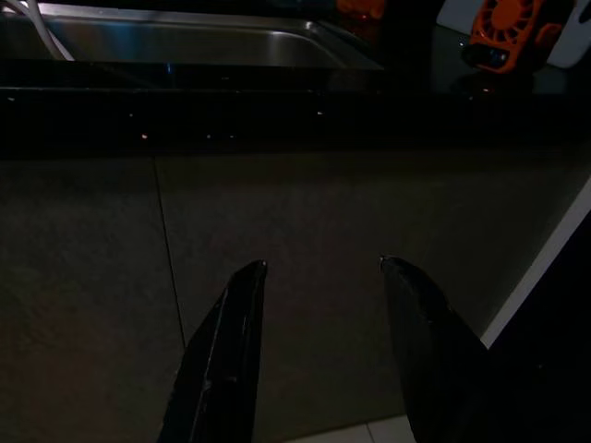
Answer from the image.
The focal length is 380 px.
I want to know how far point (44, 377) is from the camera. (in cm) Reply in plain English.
Along the camera's viewing axis, point (44, 377) is 46.1cm out.
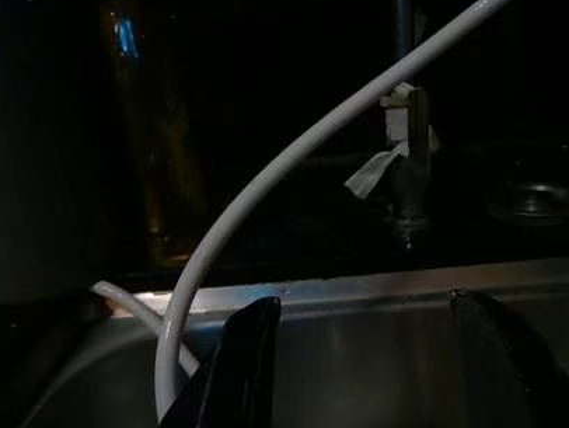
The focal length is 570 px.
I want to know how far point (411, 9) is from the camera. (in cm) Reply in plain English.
Along the camera's viewing axis, point (411, 9) is 38.2cm out.
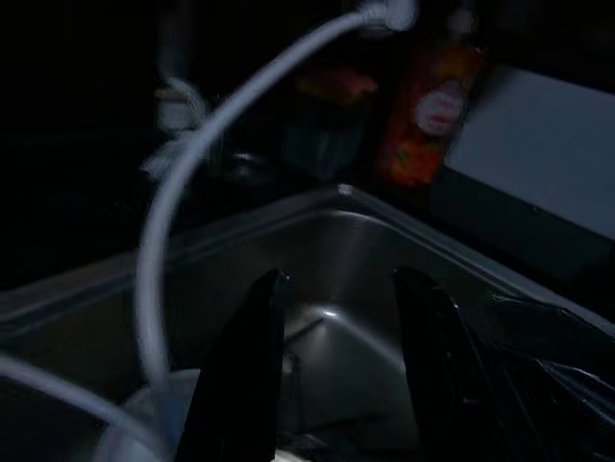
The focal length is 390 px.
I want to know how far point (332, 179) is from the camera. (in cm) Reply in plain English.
Along the camera's viewing axis, point (332, 179) is 55.1cm out.
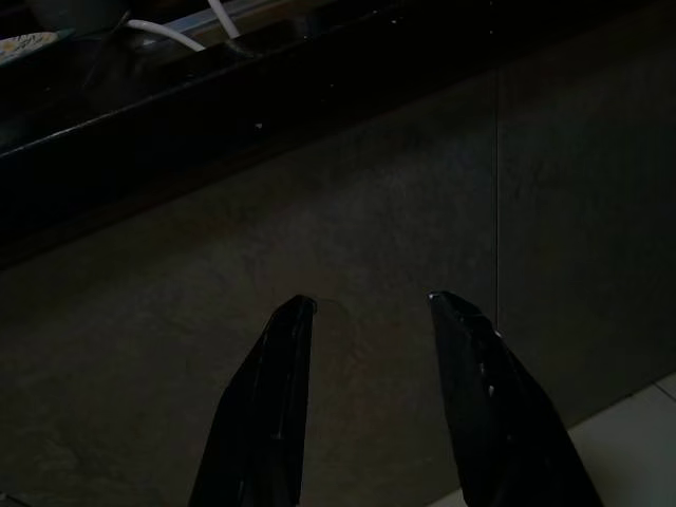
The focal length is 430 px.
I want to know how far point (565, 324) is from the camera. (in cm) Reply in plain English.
Along the camera's viewing axis, point (565, 324) is 54.1cm out.
